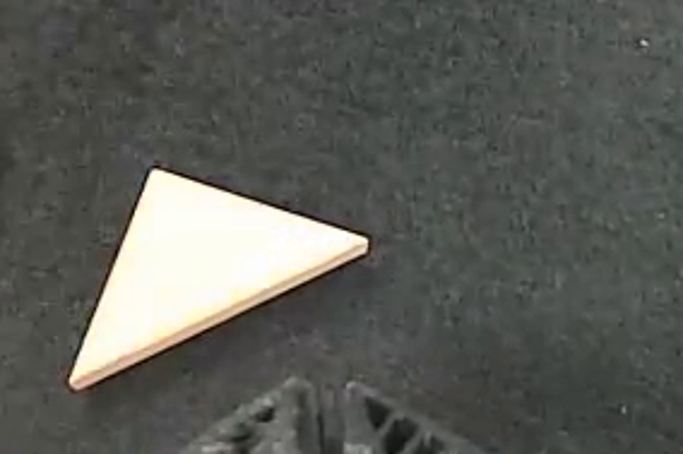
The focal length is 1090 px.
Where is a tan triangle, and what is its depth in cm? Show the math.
Position in the image: (215, 270)
Edge pixels: (151, 172), (223, 321)
Span in pixels = sqrt((223 - 151)^2 + (321 - 172)^2) = 165 px
True span: about 2.6 cm
Distance = focal length * true span / span in pixels = 1090 * 2.6 / 165 = 17.2 cm
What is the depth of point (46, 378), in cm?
16.4
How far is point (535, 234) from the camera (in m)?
0.184
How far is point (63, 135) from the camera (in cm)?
17.4
